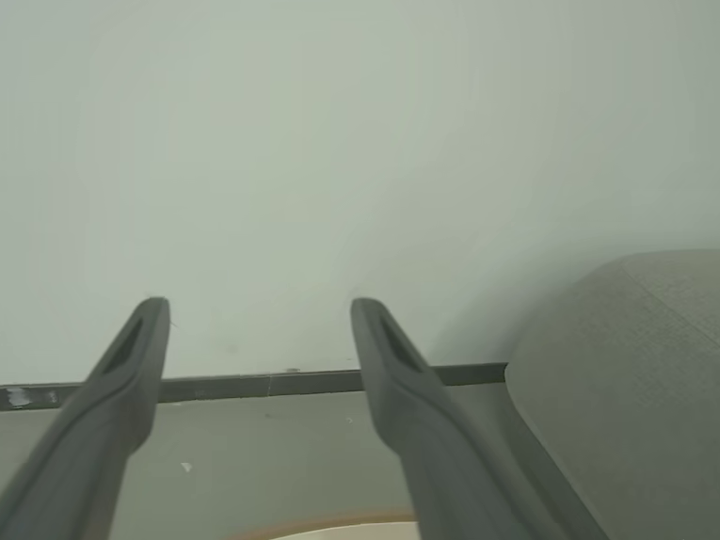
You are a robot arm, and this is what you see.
Camera distance of pixel (638,214)?
Around 69.7 cm.

closer to camera: pixel (428,14) or pixel (576,173)?
Pixel (428,14).

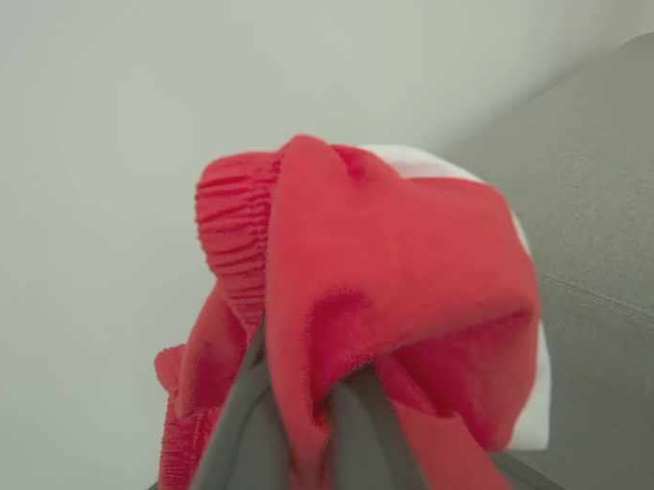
Camera distance of pixel (272,61)?
Around 46.0 cm.

closer to camera: pixel (630,386) or pixel (546,188)?
Pixel (630,386).

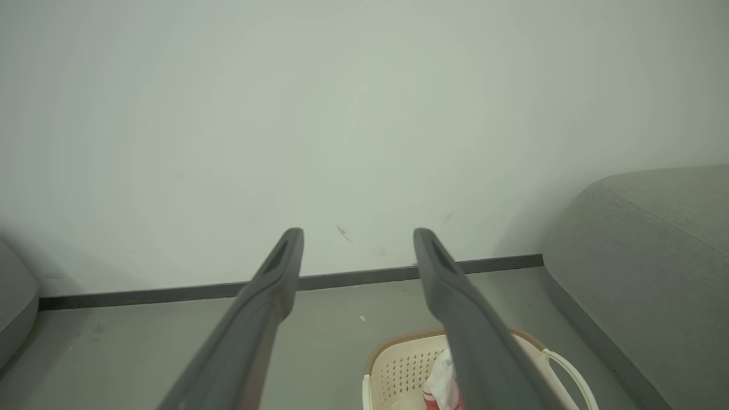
Camera distance of pixel (167,327)?
Around 61.6 cm.

